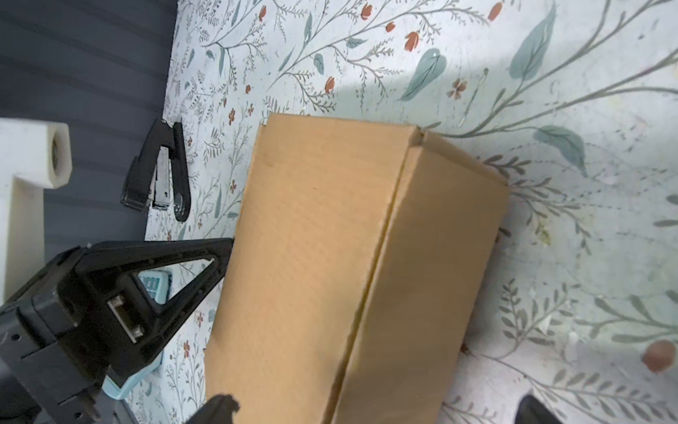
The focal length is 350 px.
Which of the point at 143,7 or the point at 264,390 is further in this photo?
the point at 143,7

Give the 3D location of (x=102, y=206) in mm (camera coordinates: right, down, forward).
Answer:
(-380, -7, 609)

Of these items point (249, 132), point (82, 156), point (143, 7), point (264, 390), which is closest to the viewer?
point (264, 390)

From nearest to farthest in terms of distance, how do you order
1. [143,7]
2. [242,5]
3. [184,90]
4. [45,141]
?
[45,141] → [242,5] → [184,90] → [143,7]

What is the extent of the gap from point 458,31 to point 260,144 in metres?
0.127

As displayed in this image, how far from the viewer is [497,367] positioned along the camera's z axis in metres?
0.143

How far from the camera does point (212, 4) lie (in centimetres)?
50.3

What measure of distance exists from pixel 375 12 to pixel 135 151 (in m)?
0.547

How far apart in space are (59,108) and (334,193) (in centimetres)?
62.5

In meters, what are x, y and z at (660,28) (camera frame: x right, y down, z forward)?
(0.116, -0.062, 0.114)

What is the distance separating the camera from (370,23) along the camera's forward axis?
238 millimetres

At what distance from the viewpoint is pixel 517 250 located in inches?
5.62

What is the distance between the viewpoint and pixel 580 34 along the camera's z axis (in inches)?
5.28

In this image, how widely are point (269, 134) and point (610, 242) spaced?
0.173m

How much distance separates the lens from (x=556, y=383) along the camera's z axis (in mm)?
125

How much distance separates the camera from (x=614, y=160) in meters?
0.120

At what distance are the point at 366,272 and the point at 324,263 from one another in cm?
2.5

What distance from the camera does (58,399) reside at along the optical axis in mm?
178

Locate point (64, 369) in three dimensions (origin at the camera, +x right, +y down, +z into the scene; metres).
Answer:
(-0.127, 0.069, 0.176)

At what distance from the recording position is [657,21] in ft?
0.376

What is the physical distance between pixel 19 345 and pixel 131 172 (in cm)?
31.2

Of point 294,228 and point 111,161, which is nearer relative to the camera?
point 294,228

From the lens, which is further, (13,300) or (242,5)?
(242,5)
